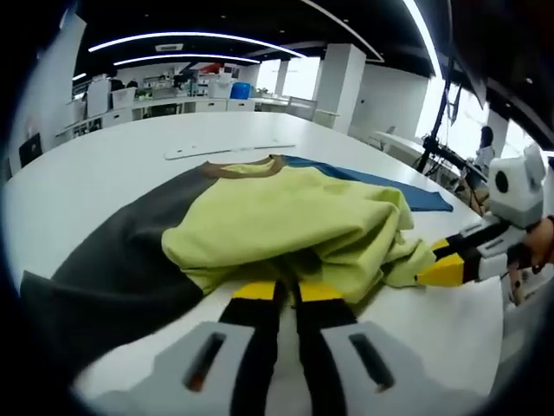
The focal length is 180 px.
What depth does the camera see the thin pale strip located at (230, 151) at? Approx. 337 mm.
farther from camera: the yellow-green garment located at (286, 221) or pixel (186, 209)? Pixel (186, 209).
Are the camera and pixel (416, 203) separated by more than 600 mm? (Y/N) N.
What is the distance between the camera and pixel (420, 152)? Approx. 1569 mm.
